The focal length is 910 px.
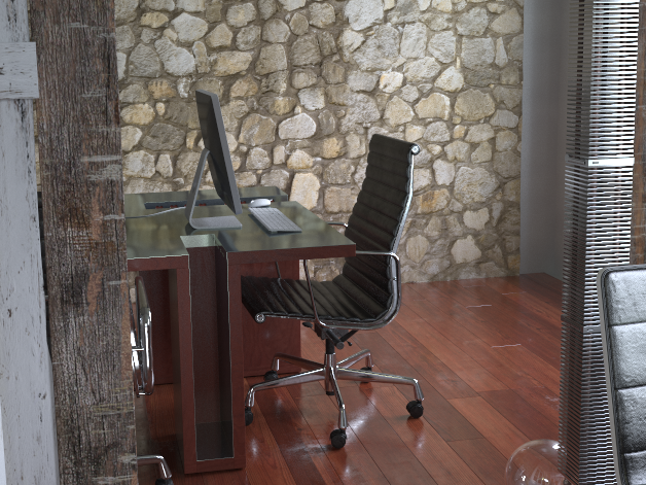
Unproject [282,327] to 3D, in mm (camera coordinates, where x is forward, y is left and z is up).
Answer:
(3849, 172, -357)

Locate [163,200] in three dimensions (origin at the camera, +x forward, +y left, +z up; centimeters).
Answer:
(385, 68, 18)

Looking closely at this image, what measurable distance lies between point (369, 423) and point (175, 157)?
81.5 inches

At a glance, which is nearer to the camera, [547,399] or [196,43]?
[547,399]

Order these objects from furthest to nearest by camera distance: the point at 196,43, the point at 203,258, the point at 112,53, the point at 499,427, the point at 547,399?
the point at 196,43 → the point at 547,399 → the point at 499,427 → the point at 203,258 → the point at 112,53

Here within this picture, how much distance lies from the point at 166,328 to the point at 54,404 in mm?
1676

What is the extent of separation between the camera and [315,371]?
3469 mm

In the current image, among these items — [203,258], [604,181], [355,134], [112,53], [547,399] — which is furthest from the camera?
[355,134]

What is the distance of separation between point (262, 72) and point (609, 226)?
2.99m

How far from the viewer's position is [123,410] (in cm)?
209

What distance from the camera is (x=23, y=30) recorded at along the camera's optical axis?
187 cm

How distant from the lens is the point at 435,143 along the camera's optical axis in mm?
5212

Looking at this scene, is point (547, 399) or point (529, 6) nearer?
point (547, 399)

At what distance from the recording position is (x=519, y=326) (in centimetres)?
453

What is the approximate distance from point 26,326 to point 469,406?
203cm

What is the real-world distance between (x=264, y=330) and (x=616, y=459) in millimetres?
2135

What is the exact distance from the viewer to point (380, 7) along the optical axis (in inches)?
196

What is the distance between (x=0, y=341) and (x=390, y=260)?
1557 mm

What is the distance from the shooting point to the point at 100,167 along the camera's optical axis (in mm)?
1959

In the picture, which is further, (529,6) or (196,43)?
(529,6)

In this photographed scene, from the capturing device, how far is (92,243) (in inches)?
78.3

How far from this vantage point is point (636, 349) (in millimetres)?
1871

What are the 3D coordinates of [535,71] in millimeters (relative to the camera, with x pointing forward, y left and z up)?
(5295, -1213, 981)
